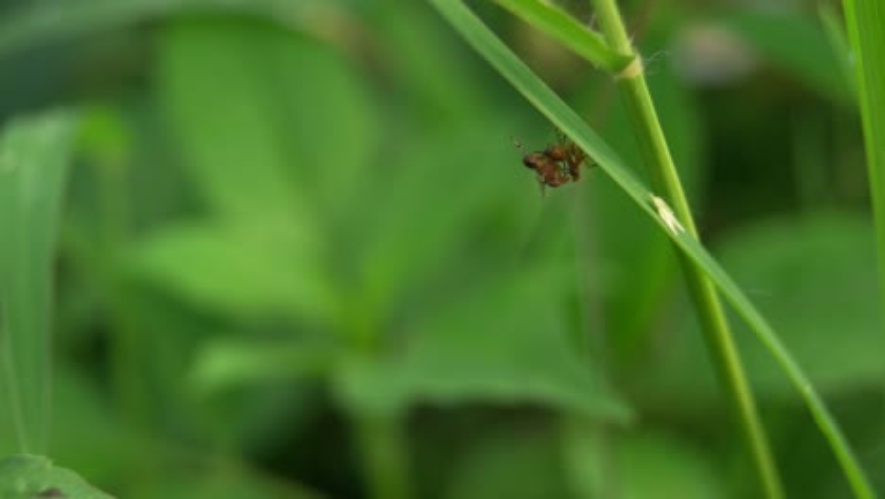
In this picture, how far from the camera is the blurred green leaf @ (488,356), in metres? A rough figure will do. Approx. 0.38 m.
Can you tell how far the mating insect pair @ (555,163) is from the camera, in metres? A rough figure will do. Approx. 0.29 m.
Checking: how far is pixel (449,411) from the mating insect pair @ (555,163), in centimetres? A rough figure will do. Approx. 19 cm.
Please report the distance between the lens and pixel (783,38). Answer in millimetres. Approx. 463 mm.
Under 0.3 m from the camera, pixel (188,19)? Nope.
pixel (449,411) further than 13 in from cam Yep.
